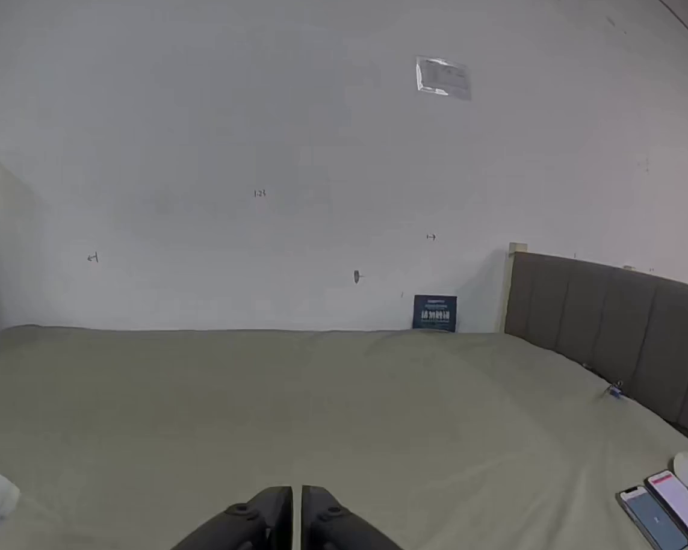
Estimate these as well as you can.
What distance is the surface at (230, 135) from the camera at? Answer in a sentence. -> The camera sees the surface at (230, 135) at a depth of 42.5 inches.
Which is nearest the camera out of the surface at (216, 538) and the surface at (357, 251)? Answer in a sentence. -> Looking at the surface at (216, 538) and the surface at (357, 251), what sits nearer the lens is the surface at (216, 538).
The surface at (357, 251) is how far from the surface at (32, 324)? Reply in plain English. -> Straight-line distance, the surface at (32, 324) to the surface at (357, 251): 52.8 inches.
